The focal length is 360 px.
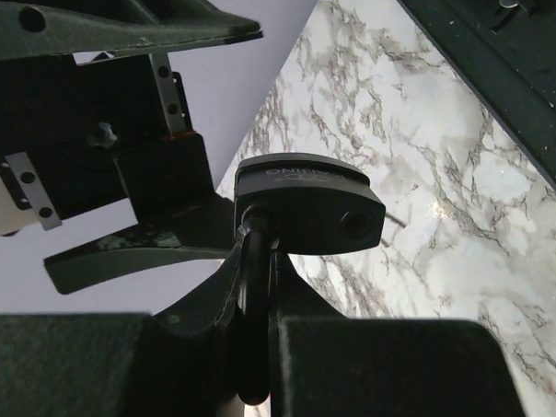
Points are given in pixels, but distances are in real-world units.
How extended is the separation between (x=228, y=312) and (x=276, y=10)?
70.8cm

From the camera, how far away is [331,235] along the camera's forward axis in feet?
0.42

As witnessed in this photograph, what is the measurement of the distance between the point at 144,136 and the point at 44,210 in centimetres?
6.6

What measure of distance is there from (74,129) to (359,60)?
1.479 feet

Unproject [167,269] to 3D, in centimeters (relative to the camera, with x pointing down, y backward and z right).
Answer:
(14.8, -87.8, -26.9)

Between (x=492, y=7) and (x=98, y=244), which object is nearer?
(x=98, y=244)

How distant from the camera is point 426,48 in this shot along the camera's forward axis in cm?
42.0

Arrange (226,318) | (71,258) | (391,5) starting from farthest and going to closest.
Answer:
(391,5)
(71,258)
(226,318)

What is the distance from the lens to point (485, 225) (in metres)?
0.34

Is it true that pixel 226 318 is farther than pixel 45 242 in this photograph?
No

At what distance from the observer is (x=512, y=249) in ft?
1.05

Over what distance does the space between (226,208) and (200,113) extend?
0.68 metres

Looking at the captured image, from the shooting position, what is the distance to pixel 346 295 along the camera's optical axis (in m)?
0.50

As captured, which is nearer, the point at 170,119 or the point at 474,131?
the point at 170,119

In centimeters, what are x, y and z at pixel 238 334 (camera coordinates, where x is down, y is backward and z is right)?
(3.0, -8.5, -0.9)

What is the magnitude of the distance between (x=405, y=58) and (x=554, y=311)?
1.051 feet

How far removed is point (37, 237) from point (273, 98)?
58.4cm

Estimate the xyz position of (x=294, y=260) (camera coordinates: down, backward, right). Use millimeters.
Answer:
(90, -630, 28)

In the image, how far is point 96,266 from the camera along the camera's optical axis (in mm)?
184

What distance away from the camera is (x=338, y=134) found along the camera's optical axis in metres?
0.55

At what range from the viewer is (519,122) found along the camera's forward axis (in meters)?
0.33

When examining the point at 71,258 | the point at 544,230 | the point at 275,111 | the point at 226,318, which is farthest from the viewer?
the point at 275,111

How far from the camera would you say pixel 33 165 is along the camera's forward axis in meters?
0.18
